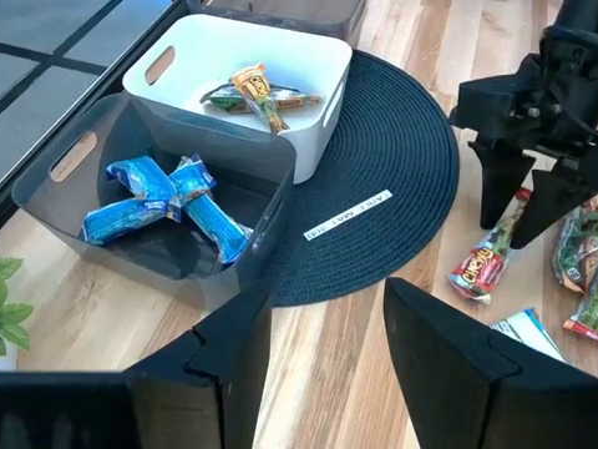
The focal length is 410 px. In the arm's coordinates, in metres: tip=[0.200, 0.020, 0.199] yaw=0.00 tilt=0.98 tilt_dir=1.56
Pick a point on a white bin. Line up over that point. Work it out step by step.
White bin: at (208, 45)
Spot straight below the gripper: (307, 435)
Gap right in the picture ≈ -0.105 m
Gap up in the picture ≈ 0.388 m
Picture right, in the arm's axes = (cos(yaw), sin(yaw)) = (cos(0.00), sin(0.00)) = (1.000, 0.000)
Picture up, in the arm's axes = (-sin(yaw), cos(yaw)) = (0.000, 1.000)
Move = gap right * picture right + gap up * picture up = -0.105 * (1.000, 0.000) + 0.388 * (0.000, 1.000) = (-0.105, 0.388) m
Goal = tip + move = (0.200, 0.020) + (-0.105, 0.388) = (0.095, 0.408) m
Length of the move = sqrt((-0.105)^2 + 0.388^2) = 0.402 m
Already lined up (within 0.02 m)? 0.402 >= 0.02, so no
